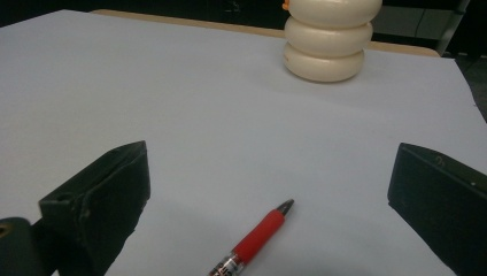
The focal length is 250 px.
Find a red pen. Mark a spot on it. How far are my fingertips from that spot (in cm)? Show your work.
Where the fingertips would meet: pixel (262, 152), depth ≈ 11.2 cm
Red pen: pixel (237, 260), depth ≈ 14.4 cm
Forward = object depth - fingertip depth = 14.4 - 11.2 = 3.2 cm
Right of the fingertips ≈ -1.2 cm
Down from the fingertips ≈ 6.4 cm
Total distance = sqrt(forward^2 + right^2 + down^2) = sqrt(3.2^2 + (-1.2)^2 + 6.4^2) = 7.3 cm
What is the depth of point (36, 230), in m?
0.055
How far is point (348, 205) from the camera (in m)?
0.181
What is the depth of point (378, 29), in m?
1.549
